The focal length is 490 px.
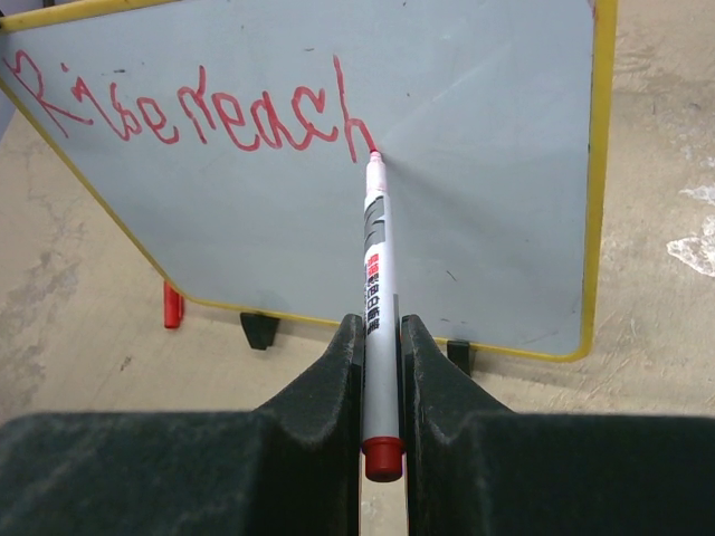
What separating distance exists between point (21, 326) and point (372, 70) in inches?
18.88

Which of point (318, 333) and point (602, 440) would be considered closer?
point (602, 440)

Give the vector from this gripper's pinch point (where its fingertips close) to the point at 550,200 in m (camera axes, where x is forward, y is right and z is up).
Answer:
(0.038, 0.068, 0.055)

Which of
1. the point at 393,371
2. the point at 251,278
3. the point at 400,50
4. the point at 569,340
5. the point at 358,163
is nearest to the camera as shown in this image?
the point at 393,371

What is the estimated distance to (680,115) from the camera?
295mm

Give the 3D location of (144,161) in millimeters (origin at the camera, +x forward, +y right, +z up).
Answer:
(268, -114, 57)

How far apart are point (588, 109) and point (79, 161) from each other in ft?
0.897

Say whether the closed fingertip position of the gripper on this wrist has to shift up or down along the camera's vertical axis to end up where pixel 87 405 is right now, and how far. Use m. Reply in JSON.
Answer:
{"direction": "down", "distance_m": 0.089}

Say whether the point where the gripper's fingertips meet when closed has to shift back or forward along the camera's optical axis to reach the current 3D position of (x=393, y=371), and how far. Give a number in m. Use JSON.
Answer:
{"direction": "back", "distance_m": 0.028}

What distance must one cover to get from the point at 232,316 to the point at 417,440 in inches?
12.71

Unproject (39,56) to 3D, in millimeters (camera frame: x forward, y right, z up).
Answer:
(238, -149, 100)

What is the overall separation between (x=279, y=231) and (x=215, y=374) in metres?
0.163

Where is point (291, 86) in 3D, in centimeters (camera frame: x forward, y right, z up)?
(19.4, -2.6, 7.2)

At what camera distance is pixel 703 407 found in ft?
0.793

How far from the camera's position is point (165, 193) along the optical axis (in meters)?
0.284

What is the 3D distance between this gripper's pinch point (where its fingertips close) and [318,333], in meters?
0.209

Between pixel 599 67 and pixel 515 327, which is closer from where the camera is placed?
pixel 599 67

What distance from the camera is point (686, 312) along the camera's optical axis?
0.259 metres

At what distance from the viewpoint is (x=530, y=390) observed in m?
0.281

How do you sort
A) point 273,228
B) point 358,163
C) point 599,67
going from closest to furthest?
1. point 599,67
2. point 358,163
3. point 273,228

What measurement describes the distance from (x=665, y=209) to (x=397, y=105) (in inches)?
7.87

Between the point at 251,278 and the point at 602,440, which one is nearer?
the point at 602,440

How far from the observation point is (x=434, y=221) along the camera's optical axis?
21.9cm

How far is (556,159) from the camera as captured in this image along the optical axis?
6.76 inches

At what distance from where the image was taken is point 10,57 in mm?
246

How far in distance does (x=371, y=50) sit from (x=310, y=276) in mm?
151

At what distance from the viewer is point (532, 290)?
8.98 inches
